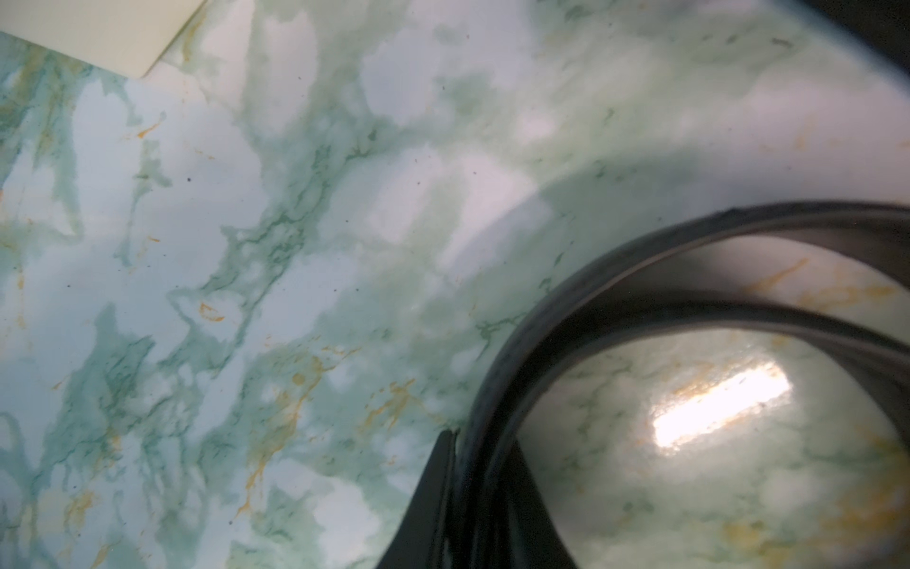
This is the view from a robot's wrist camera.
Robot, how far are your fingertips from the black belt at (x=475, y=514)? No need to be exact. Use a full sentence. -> The black belt at (x=475, y=514) lies roughly 0.02 m from the fingertips.
